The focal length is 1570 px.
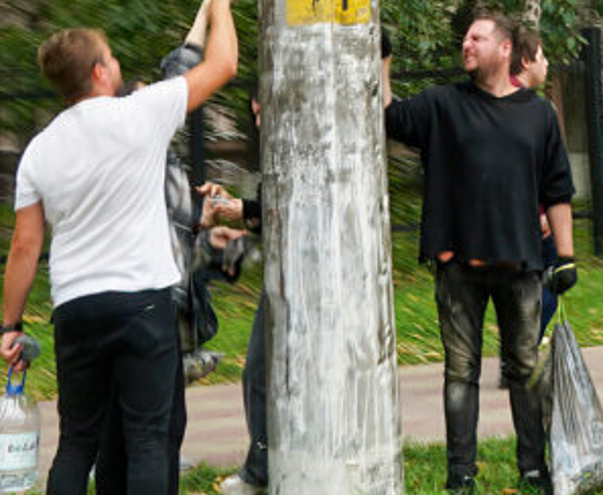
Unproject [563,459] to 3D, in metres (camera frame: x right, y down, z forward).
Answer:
(0.96, 0.78, 5.74)

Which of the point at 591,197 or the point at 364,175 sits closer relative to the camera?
the point at 364,175

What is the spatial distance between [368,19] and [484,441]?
2.59 meters

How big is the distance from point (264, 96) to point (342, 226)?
1.68 ft

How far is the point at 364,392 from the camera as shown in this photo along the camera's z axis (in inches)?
204

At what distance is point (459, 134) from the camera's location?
18.9 ft

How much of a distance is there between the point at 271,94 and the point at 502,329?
4.75 ft

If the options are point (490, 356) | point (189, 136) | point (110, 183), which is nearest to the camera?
point (110, 183)

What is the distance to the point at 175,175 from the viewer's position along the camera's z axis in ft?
17.6

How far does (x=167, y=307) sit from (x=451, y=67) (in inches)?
375

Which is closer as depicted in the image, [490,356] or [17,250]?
[17,250]

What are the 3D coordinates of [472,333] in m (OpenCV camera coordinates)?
(0.65, 0.33, 5.93)

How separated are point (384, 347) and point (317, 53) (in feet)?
3.30

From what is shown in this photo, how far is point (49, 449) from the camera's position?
7.48 meters

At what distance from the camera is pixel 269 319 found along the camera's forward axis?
17.4 feet

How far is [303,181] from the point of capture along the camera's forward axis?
5155 mm

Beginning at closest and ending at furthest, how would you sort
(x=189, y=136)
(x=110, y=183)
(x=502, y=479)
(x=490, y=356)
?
(x=110, y=183) → (x=502, y=479) → (x=490, y=356) → (x=189, y=136)

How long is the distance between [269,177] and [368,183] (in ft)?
1.09

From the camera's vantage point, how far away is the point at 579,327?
35.0ft

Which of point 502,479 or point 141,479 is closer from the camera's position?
point 141,479

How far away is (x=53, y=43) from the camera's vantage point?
473 cm

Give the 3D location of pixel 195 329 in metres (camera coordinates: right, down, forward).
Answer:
(-0.37, 0.29, 5.53)

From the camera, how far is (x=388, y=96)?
5668 millimetres
